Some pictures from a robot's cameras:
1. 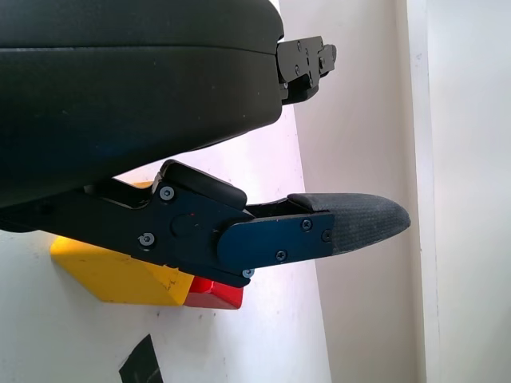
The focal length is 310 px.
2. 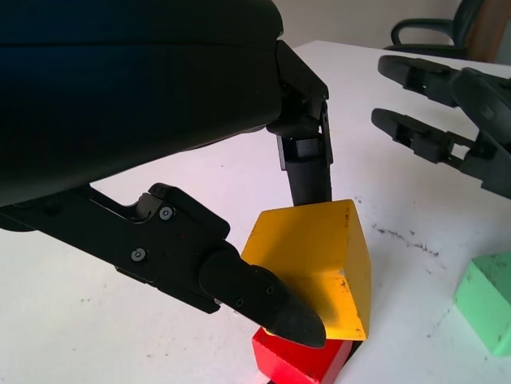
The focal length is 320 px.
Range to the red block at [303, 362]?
0.169 meters
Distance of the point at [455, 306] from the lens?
0.222 meters
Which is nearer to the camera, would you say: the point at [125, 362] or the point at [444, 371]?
the point at [444, 371]
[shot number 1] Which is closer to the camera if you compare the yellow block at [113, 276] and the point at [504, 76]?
the yellow block at [113, 276]
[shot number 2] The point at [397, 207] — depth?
0.308 meters
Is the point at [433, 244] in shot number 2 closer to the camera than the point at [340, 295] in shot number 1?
yes
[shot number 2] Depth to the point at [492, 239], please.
0.259 meters
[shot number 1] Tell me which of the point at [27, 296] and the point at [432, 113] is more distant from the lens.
the point at [432, 113]
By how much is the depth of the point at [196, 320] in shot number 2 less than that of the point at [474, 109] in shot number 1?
0.258 meters
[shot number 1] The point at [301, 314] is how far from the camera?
0.529 meters
